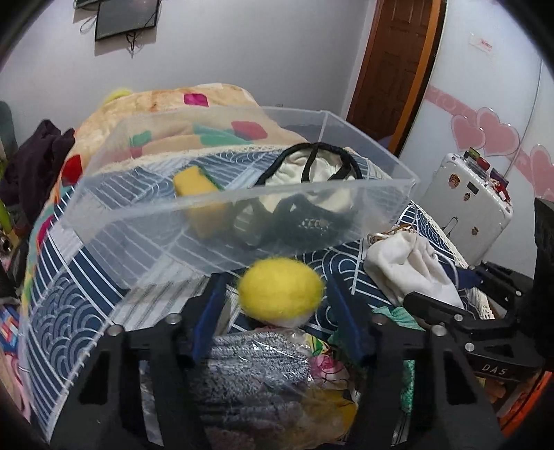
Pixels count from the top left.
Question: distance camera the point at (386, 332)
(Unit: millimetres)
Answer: 64 millimetres

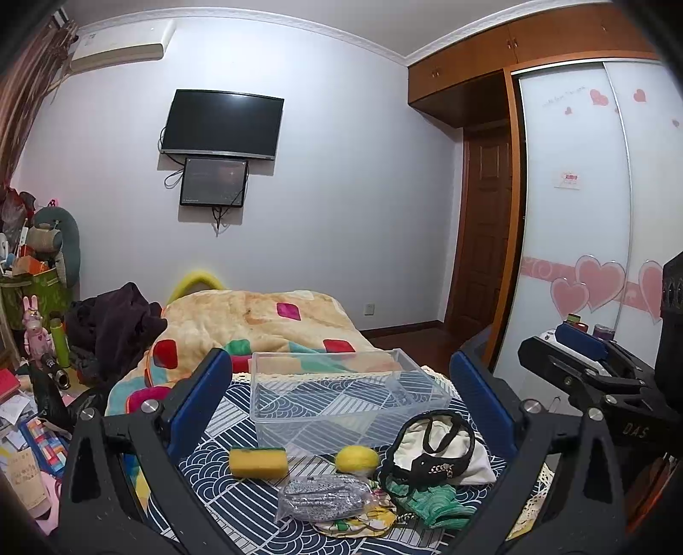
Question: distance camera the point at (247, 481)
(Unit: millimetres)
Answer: 211 millimetres

